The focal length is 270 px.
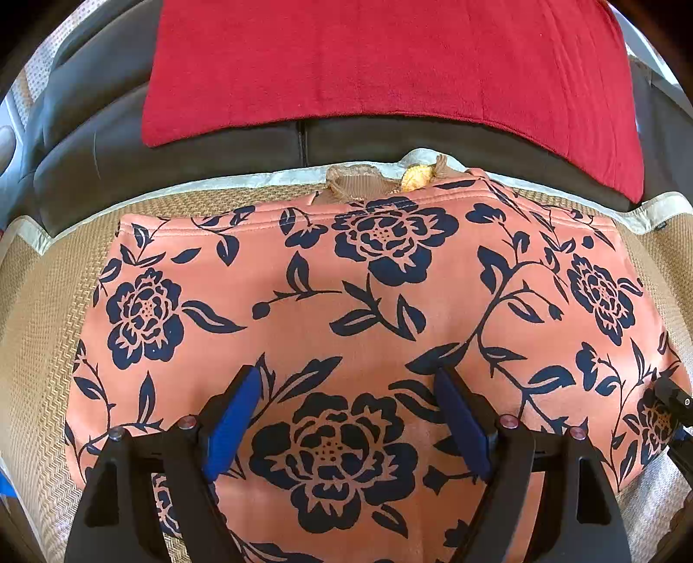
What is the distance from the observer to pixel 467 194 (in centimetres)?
16.3

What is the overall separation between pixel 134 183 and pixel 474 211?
0.440 m

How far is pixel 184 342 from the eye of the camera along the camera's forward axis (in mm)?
140

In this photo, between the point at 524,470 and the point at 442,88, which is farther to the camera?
the point at 442,88

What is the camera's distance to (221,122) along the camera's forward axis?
0.826 ft

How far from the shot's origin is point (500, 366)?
0.349 ft

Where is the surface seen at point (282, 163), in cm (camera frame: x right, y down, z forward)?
(-8.0, -16.8, 30.6)

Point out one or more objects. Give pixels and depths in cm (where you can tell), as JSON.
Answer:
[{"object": "red cloth", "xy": [390, 65]}, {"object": "dark leather sofa", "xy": [182, 143], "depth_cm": 26.3}]

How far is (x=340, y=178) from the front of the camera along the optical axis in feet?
0.701

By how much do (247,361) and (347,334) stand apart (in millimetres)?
56

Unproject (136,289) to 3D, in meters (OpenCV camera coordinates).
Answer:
(-0.157, -0.003, 0.156)

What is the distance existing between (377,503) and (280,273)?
5.49 inches

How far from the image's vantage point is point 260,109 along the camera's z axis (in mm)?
249

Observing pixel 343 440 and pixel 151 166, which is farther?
pixel 151 166

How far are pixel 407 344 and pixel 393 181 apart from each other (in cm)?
17.0

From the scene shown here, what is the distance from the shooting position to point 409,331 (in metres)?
0.131

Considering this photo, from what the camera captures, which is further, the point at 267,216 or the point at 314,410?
the point at 267,216

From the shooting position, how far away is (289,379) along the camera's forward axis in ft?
0.415
